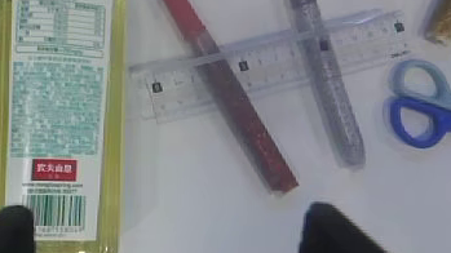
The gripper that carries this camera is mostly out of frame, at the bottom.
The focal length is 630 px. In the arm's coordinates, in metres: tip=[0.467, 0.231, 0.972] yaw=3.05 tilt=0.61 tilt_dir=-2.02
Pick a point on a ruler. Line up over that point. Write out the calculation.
Ruler: at (169, 89)
Going straight down, the gripper lands at: (77, 225)
Gap right in the picture ≈ 0.052 m
Gap up in the picture ≈ 0.068 m
Picture right, in the arm's axes = (cos(yaw), sin(yaw)) = (cos(3.05), sin(3.05)) = (-0.996, 0.091)
Picture up, in the arm's axes = (-sin(yaw), cos(yaw)) = (-0.091, -0.996)
Move = gap right · picture right + gap up · picture up = 0.052 · (-0.996, 0.091) + 0.068 · (-0.091, -0.996) = (-0.058, -0.063) m
Goal = tip + move = (0.467, 0.231) + (-0.058, -0.063) = (0.409, 0.168) m
Distance to move = √((-0.058)² + (-0.063)²) = 0.086 m
Lined up to begin with (within 0.02 m)? 0.086 ≥ 0.02, so no
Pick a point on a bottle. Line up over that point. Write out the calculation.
Bottle: at (57, 34)
Going straight down, the gripper lands at: (77, 225)
Gap right in the picture ≈ -0.011 m
Gap up in the picture ≈ 0.079 m
Picture right, in the arm's axes = (cos(yaw), sin(yaw)) = (cos(3.05), sin(3.05)) = (-0.996, 0.091)
Picture up, in the arm's axes = (-sin(yaw), cos(yaw)) = (-0.091, -0.996)
Move = gap right · picture right + gap up · picture up = -0.011 · (-0.996, 0.091) + 0.079 · (-0.091, -0.996) = (0.004, -0.080) m
Goal = tip + move = (0.467, 0.231) + (0.004, -0.080) = (0.471, 0.151) m
Distance to move = √(0.004² + (-0.080)²) = 0.080 m
Lined up to begin with (within 0.02 m)? 0.080 ≥ 0.02, so no
